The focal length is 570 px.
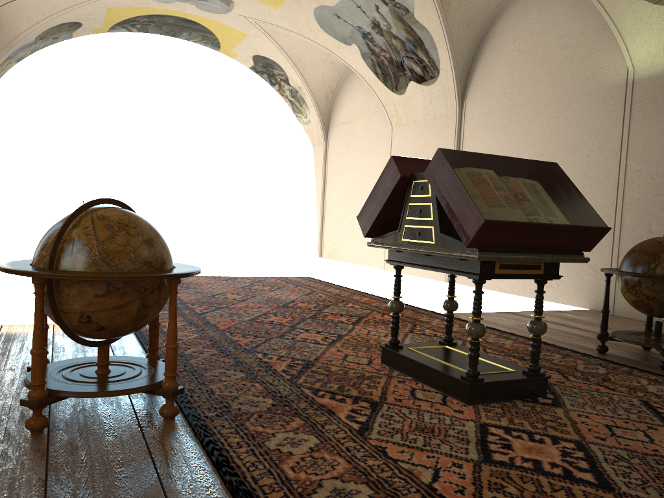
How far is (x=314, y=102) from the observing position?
66.7 feet

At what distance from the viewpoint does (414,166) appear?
5054 millimetres

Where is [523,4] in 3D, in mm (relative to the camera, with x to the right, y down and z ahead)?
(4085, -5450, 12258)

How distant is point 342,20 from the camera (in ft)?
49.6

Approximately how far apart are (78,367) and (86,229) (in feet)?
3.61

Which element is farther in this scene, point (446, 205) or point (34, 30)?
point (34, 30)

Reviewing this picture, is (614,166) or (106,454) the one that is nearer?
(106,454)

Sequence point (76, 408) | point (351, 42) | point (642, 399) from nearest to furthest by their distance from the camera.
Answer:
point (76, 408)
point (642, 399)
point (351, 42)

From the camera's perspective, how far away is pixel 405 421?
3.93 m

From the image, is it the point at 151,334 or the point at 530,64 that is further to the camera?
the point at 530,64

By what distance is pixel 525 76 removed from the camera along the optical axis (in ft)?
39.9

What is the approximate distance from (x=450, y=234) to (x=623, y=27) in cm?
744

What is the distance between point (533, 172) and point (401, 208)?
119 centimetres

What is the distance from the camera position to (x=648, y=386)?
5217 mm

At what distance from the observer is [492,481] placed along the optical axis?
120 inches

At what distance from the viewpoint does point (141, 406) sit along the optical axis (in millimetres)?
4037

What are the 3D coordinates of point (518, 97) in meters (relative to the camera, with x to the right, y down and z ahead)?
(4.00, -3.50, 12.35)

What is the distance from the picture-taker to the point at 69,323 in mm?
3636

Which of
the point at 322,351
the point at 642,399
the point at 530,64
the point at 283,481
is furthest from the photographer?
the point at 530,64

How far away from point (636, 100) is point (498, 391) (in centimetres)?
749

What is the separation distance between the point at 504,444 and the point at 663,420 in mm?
1503

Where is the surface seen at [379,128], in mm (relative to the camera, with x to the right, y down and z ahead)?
(1450, -4065, 17732)

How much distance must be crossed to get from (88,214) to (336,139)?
56.9 feet
